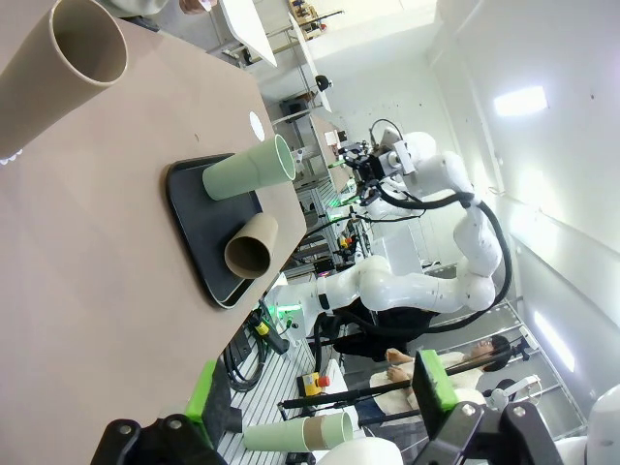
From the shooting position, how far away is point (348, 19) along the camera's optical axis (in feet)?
12.780

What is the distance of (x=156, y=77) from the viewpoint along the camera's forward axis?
55.3 cm

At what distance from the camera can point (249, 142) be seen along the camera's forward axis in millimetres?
926

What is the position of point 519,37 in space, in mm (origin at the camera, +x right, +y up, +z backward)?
(1661, 1552, -2068)

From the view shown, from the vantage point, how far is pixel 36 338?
243 mm

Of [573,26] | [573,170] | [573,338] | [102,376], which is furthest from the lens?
[573,338]

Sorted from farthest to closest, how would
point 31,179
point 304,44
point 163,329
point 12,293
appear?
point 304,44 > point 163,329 > point 31,179 > point 12,293

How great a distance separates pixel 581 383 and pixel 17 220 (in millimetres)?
3723

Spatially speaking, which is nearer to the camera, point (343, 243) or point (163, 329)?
point (163, 329)

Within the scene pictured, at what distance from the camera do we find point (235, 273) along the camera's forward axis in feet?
2.101

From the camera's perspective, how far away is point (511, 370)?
3058 mm

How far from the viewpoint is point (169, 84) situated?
592 millimetres

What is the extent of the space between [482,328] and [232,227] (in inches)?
167.39

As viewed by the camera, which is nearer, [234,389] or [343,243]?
[234,389]

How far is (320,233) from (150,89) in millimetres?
2342

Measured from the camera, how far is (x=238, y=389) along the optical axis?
2.558 feet

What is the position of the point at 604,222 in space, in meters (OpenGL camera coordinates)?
(2.032, 0.090, -1.771)

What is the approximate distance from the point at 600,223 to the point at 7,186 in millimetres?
2833

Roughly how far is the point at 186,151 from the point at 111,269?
0.992 ft

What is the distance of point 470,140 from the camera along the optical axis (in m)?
4.267

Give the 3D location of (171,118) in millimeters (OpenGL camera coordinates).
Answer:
(-244, 211, -576)

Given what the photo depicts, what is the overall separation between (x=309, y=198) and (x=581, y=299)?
2535mm

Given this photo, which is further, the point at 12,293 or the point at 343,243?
the point at 343,243
